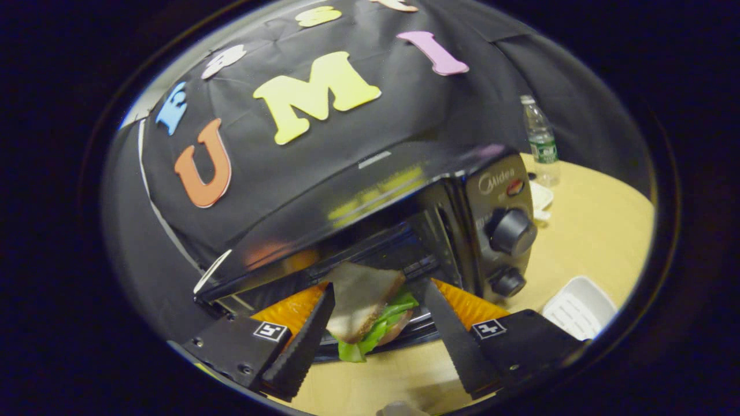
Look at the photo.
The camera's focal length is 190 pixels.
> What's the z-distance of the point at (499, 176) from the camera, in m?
0.093 metres
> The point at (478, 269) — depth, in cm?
12.4 centimetres
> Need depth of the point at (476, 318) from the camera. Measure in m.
0.073 metres
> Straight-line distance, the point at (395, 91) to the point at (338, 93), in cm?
16.6 centimetres
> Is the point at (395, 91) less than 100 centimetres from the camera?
Yes
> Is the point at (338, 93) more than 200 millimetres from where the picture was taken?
Yes
